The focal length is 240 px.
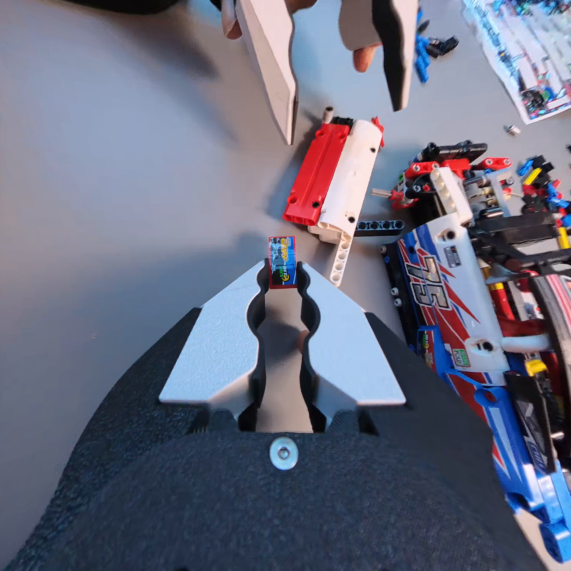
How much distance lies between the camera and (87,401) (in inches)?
5.17

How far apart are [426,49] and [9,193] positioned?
13.92 inches

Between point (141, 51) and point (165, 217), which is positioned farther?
point (141, 51)

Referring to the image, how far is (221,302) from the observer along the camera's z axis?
98 millimetres

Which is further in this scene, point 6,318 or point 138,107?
point 138,107

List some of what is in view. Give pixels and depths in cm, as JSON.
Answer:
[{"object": "instruction sheet", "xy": [531, 55], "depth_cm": 24.6}]

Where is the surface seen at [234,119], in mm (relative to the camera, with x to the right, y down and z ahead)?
(-39, -125, 181)

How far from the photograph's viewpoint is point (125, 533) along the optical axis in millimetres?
40

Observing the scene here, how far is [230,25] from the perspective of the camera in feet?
0.471

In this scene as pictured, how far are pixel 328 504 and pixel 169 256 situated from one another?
0.490 feet

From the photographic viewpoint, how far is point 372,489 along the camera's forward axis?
0.146 feet

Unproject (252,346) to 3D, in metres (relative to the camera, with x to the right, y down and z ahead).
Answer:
(-0.011, 0.020, 0.079)

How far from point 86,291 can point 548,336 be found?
0.244 meters

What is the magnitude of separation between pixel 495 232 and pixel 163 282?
7.84 inches

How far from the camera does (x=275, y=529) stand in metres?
0.040

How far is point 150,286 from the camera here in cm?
14.8

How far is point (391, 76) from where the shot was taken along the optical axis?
147 mm

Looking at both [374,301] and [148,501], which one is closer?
[148,501]
